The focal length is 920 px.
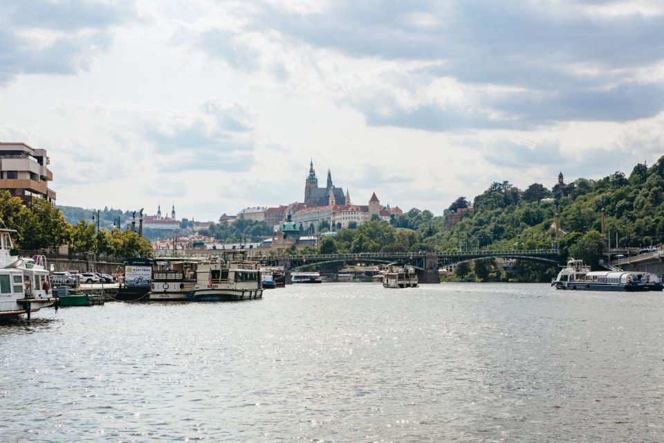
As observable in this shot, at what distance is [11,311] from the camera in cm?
7050

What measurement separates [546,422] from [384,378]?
12.2 metres

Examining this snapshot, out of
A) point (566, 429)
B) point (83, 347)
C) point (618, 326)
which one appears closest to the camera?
point (566, 429)

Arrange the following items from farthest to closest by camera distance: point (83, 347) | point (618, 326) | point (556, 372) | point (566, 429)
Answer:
point (618, 326) > point (83, 347) > point (556, 372) > point (566, 429)

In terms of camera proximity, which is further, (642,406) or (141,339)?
(141,339)

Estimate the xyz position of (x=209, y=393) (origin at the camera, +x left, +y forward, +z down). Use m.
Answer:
(5.56, 41.84, 7.82)

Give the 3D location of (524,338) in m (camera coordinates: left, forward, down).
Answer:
(-14.00, 66.81, 8.52)

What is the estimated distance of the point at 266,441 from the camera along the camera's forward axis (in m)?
32.7

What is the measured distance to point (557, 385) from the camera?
144ft

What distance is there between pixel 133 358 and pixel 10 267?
22329mm

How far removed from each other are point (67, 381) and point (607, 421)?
2548 centimetres

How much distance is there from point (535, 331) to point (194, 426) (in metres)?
44.1

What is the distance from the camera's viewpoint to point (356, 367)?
51000 millimetres

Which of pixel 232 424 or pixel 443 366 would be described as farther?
pixel 443 366

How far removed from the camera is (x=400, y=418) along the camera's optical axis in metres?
36.6

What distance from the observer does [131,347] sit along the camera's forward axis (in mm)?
59250

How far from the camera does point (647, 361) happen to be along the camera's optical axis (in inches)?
2074

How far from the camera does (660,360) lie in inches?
2085

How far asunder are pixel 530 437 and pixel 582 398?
829cm

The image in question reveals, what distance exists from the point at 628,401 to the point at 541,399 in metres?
3.67

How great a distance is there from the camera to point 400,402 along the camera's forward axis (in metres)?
39.9

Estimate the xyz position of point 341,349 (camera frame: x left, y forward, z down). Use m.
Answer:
(-0.61, 59.66, 8.32)
